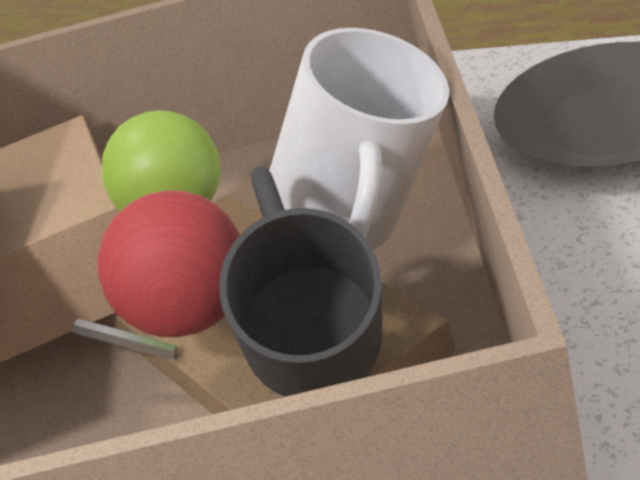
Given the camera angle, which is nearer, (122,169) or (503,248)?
(503,248)

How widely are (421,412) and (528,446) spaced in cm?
4.8

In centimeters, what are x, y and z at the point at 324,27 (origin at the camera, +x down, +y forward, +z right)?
(-14.1, 77.0, 0.3)

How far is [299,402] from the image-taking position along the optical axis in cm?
43.4

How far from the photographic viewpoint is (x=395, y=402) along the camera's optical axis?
0.433 metres

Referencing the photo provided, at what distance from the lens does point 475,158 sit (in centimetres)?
53.1

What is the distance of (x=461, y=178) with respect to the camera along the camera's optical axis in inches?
25.96

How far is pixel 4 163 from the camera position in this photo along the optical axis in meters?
0.726

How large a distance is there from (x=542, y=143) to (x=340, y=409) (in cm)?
34.2

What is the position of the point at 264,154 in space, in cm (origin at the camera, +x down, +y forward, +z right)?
(-5.9, 80.4, -3.8)

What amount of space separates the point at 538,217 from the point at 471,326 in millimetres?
99

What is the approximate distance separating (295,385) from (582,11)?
1.984m

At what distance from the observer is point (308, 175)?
1.901 ft

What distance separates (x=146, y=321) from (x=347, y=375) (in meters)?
0.097

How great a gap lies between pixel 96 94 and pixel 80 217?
0.179 meters

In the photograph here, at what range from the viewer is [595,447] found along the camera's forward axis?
0.537 m

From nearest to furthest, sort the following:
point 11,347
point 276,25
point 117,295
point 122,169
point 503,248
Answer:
point 503,248
point 117,295
point 122,169
point 11,347
point 276,25

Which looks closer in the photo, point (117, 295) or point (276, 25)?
point (117, 295)

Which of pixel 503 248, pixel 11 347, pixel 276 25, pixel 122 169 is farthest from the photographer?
pixel 276 25

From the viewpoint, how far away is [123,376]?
2.144 ft

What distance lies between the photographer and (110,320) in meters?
0.675

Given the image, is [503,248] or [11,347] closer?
[503,248]

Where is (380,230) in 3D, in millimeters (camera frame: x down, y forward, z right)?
(-5, 606, 32)
